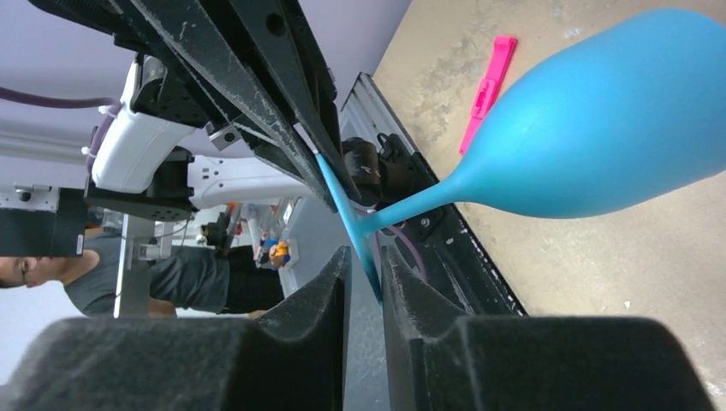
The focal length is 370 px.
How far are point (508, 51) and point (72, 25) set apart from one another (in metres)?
0.624

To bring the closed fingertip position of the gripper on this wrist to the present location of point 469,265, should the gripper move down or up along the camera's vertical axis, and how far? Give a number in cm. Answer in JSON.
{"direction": "down", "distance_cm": 5.8}

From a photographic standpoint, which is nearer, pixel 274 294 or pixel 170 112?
pixel 170 112

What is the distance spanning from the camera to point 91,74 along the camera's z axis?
1.979 ft

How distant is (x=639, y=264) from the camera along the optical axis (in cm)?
34.3

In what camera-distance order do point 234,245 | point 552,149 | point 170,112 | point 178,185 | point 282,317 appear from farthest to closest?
1. point 234,245
2. point 178,185
3. point 170,112
4. point 552,149
5. point 282,317

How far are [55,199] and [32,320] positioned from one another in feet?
5.708

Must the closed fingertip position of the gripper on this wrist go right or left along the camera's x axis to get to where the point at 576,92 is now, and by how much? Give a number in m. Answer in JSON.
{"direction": "right", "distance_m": 0.078}

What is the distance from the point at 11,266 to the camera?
1.194 m

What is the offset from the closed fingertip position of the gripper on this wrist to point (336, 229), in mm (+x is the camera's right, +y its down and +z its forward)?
(-70, 23, 662)

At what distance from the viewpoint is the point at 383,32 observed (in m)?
0.711

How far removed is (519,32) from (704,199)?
28.6 cm

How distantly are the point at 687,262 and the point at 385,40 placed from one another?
610mm

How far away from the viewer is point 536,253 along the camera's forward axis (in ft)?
1.404

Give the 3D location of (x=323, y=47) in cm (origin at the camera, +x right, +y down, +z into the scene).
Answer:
(-8.9, -31.1, 70.3)

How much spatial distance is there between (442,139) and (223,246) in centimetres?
141.8

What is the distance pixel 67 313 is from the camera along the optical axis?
87.94 inches

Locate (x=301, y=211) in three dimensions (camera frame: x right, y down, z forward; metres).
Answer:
(-0.178, -0.001, 0.971)

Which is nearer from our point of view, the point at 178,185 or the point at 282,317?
the point at 282,317

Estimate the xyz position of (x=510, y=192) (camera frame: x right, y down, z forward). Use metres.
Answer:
(0.059, -0.008, 0.155)

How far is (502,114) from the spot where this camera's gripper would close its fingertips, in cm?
7.8

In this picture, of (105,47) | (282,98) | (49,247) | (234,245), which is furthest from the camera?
(234,245)

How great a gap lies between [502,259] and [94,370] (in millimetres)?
477

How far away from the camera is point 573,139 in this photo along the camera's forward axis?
14.0 centimetres

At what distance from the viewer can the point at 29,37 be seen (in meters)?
0.539

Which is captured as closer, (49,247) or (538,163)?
(538,163)

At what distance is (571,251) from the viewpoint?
396 millimetres
